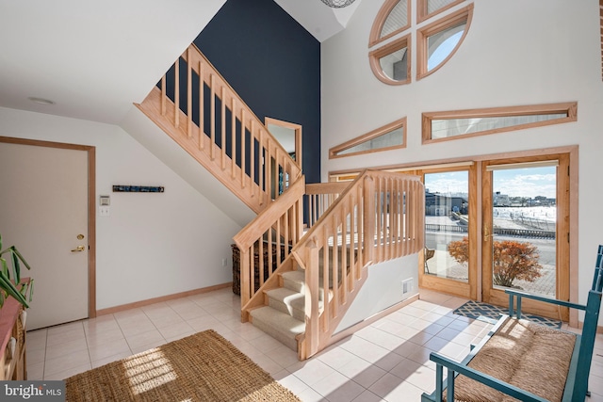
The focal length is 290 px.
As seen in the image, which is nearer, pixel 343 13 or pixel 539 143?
pixel 539 143

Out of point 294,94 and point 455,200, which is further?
point 294,94

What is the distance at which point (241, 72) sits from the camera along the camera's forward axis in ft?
16.8

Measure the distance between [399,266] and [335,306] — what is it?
1.33 m

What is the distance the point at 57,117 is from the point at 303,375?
399cm

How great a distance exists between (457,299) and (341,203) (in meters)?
2.69

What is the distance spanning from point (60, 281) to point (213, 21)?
4.40m

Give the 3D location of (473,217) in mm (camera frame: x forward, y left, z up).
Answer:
(4125, -2474, -230)

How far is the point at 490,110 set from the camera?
3.76 m

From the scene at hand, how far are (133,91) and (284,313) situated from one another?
2.78 meters

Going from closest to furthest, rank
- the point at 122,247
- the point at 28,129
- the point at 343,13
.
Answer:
the point at 28,129, the point at 122,247, the point at 343,13

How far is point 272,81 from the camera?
5539 millimetres

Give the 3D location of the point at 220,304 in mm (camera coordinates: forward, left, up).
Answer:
(4117, 1157, -1488)

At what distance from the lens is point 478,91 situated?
12.8 feet

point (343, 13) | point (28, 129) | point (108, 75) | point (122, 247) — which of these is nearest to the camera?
point (108, 75)

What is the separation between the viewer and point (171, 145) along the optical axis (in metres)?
3.47

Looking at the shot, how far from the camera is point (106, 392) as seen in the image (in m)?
2.23

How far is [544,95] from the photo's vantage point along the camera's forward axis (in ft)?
11.1

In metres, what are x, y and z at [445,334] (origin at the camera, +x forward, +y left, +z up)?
(3.14, -1.57, -1.47)

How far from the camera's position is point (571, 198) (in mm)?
3260

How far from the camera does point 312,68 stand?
6.12m

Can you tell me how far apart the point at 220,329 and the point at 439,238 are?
3512 mm

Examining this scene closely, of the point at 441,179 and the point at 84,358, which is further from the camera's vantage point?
the point at 441,179
